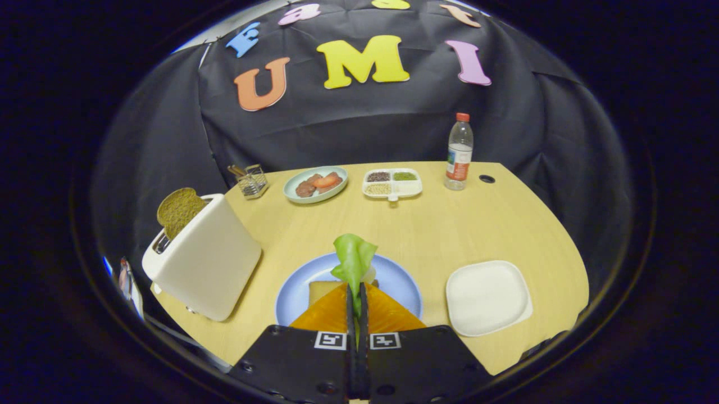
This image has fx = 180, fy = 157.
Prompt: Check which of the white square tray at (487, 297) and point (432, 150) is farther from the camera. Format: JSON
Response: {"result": "point (432, 150)"}

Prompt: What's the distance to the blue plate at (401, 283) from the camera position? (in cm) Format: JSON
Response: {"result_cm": 23}

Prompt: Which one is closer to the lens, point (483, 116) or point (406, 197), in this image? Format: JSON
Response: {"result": "point (406, 197)"}

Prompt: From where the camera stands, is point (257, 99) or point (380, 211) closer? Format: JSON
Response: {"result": "point (380, 211)"}

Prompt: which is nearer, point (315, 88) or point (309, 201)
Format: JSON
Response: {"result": "point (309, 201)"}

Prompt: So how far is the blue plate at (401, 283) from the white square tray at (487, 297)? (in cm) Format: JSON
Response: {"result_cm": 14}

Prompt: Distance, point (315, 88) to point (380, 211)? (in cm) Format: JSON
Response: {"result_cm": 67}

